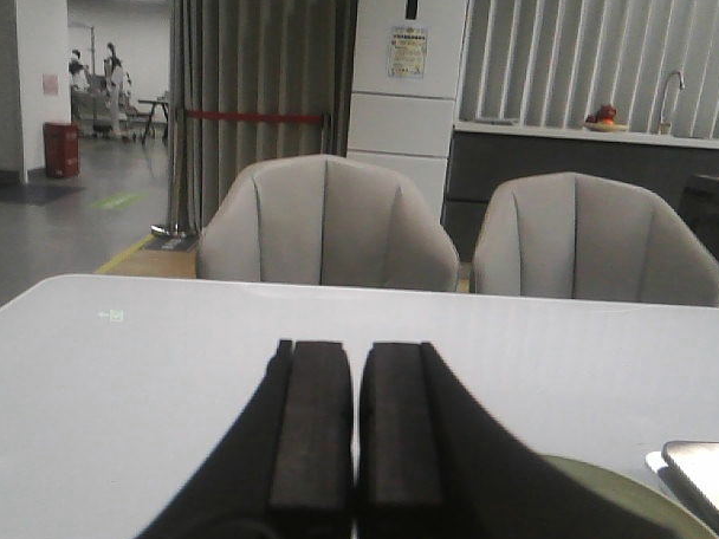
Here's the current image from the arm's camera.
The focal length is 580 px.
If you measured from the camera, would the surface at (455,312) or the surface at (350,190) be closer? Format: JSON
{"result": "surface at (455,312)"}

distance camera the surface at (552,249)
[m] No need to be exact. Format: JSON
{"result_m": 1.20}

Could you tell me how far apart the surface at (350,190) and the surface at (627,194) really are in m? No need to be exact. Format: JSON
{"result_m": 0.57}

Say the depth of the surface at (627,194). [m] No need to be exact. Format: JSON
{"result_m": 1.20}

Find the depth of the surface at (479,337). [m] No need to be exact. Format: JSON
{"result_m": 0.74}

